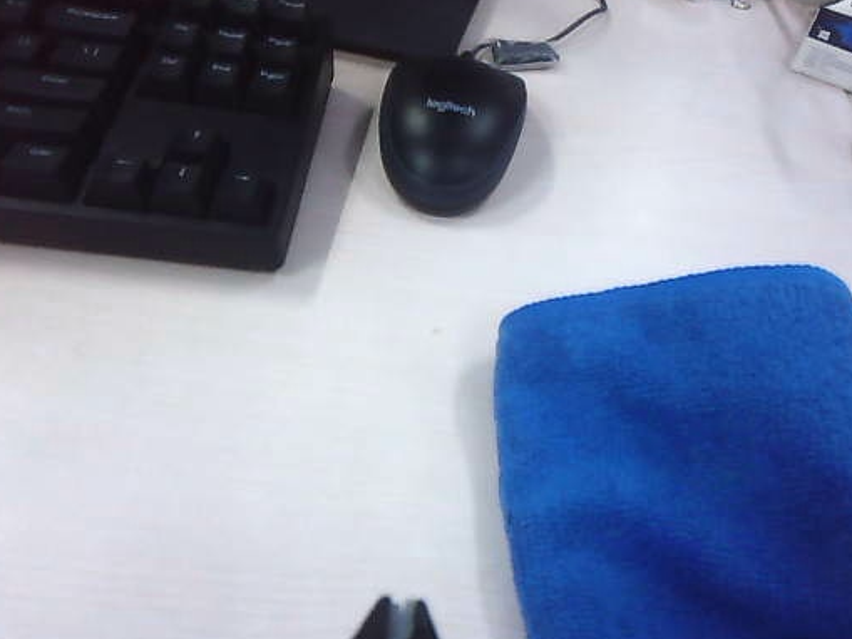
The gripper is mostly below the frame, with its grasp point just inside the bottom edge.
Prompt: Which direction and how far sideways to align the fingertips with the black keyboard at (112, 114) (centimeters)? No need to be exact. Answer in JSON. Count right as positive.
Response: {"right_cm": -13}

